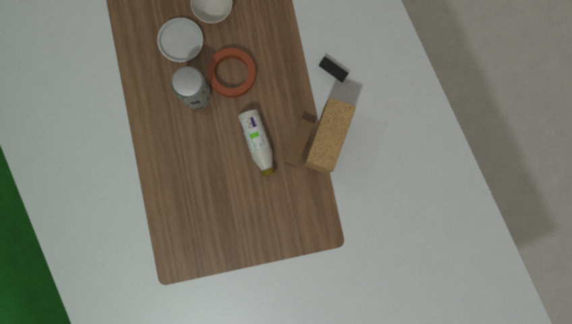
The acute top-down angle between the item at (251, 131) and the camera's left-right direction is 71°.
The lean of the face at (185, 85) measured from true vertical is 90°.
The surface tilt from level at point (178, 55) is 0°.
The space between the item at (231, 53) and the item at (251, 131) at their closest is 5 centimeters.
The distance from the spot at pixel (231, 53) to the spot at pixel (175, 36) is 14 centimeters.
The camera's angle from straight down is 5°.
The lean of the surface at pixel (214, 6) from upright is 90°.
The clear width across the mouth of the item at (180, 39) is 10 centimeters.
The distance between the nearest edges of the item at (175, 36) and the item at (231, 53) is 3 centimeters.
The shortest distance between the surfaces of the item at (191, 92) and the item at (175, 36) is 4 centimeters.
